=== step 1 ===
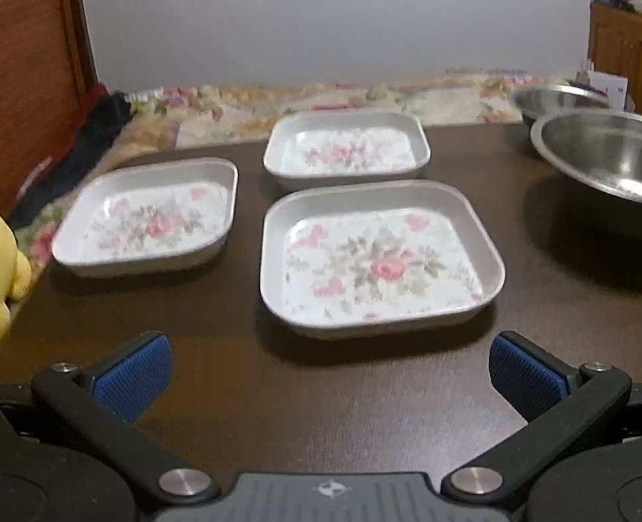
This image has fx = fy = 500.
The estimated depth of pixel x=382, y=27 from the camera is 81.5 inches.
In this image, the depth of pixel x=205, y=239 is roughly 14.9 inches.
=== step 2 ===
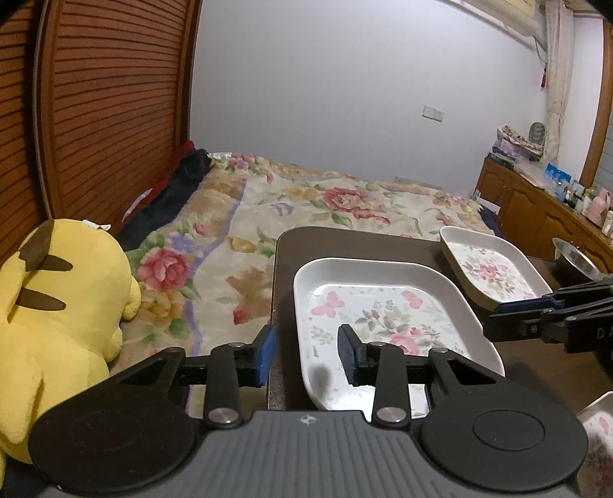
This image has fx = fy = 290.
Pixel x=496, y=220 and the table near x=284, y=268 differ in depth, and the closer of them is the table near x=284, y=268.
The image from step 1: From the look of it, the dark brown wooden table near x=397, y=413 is 9.4 inches from the camera.
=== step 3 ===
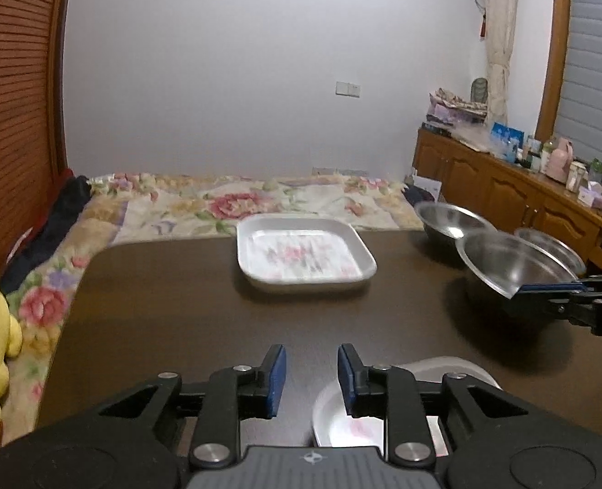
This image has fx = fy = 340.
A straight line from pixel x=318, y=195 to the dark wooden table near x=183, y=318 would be 45.1 inches long.
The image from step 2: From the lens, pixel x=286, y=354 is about 7.3 inches away.
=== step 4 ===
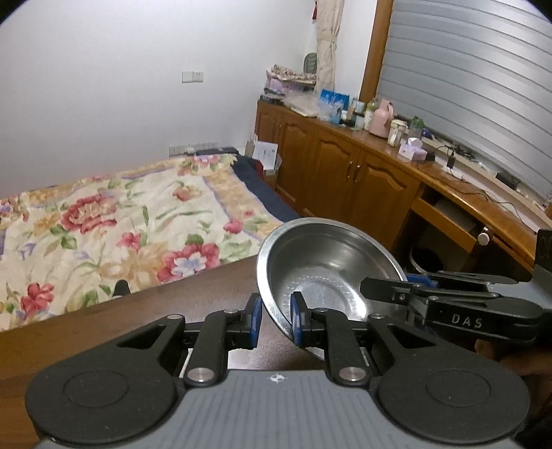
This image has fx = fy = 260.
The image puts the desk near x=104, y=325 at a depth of 9.8 inches.
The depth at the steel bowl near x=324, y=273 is 8.9 inches.
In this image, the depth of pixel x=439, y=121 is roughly 48.8 inches.
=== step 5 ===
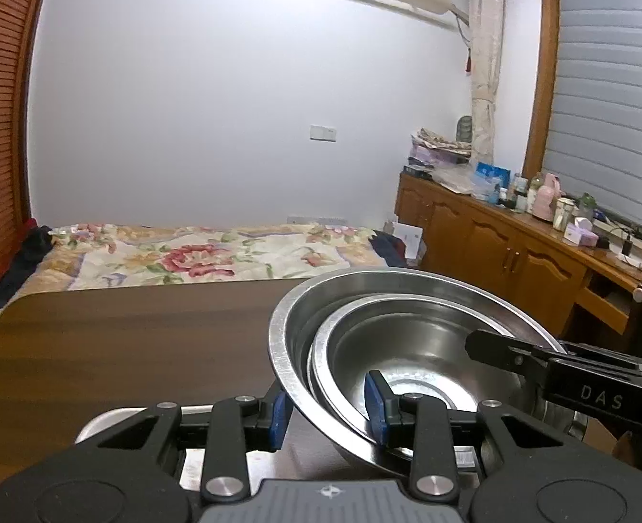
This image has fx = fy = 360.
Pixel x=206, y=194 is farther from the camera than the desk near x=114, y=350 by 71.3 inches.
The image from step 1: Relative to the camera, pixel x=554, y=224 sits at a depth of 14.2 inches.
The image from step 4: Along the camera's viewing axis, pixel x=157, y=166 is 46.0 inches out.
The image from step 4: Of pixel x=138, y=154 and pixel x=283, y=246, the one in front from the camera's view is pixel x=283, y=246.
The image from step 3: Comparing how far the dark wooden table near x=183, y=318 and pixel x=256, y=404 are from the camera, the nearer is pixel x=256, y=404.
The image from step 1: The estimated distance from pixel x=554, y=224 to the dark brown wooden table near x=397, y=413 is 8.6 inches.
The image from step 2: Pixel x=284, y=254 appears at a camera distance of 10.9 inches.
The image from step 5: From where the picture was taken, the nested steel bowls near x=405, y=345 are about 8.6 inches away.
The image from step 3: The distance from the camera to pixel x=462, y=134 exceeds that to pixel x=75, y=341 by 64.2 inches.
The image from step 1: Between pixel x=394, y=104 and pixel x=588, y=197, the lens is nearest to pixel x=588, y=197.
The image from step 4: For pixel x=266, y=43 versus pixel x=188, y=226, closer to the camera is pixel x=188, y=226.
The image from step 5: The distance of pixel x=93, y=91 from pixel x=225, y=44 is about 33.1 inches.
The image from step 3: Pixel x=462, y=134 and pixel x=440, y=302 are 75.0 inches apart.
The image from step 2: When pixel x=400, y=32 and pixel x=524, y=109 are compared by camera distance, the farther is pixel x=524, y=109.
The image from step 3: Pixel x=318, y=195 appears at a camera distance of 54.9 inches.
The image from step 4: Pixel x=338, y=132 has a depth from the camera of 53.8 inches.
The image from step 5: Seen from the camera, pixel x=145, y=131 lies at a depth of 73.1 inches.
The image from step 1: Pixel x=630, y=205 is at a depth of 11.3 inches.
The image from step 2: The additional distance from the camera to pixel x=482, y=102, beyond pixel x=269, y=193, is 25.8 inches.
